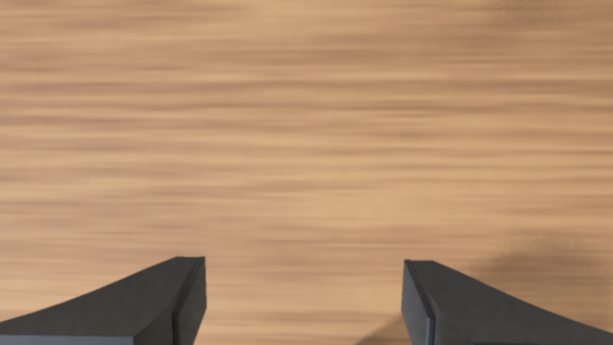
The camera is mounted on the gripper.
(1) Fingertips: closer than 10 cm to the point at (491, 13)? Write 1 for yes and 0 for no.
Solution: 0
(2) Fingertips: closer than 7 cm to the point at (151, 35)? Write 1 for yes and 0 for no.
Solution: 0
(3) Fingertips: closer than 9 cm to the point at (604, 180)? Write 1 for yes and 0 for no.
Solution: 0
